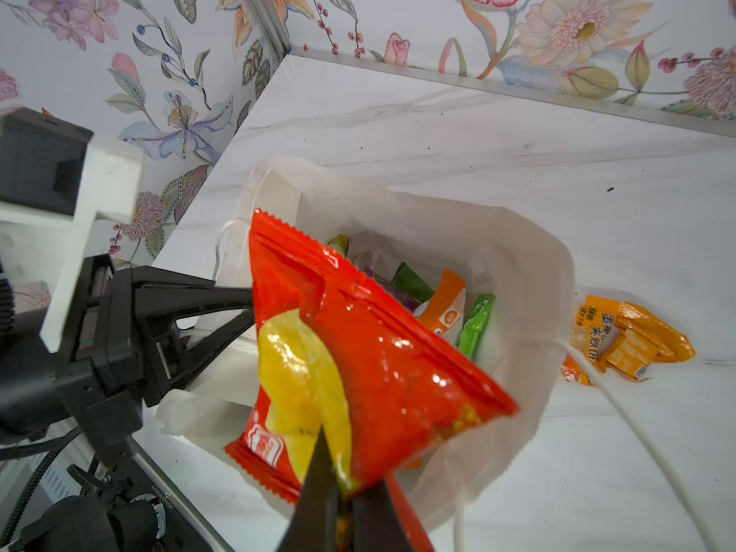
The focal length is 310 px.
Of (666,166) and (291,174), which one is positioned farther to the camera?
(666,166)

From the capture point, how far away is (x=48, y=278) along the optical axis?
132 mm

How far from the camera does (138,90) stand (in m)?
0.465

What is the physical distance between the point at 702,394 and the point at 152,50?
2.726ft

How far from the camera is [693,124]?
1.429ft

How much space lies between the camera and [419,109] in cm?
52.1

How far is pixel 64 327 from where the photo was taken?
137mm

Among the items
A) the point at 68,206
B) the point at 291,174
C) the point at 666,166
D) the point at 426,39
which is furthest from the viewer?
the point at 426,39

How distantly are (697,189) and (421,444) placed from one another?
524mm

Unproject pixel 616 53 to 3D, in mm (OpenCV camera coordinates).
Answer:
(331, -280, 433)

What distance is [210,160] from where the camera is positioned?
0.633 meters

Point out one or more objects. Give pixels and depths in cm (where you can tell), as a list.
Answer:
- orange packet (627, 339): 35.7 cm
- red packet (370, 364)
- paper bag (527, 267)

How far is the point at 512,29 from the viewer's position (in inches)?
17.98

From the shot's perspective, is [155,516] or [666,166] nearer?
[155,516]

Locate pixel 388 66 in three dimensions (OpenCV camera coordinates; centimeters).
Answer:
(3.6, -37.7, 58.0)

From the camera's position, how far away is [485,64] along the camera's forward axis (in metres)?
0.515

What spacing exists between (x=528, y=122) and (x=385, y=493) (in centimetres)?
53.8

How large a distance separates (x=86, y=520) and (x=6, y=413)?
0.920 feet
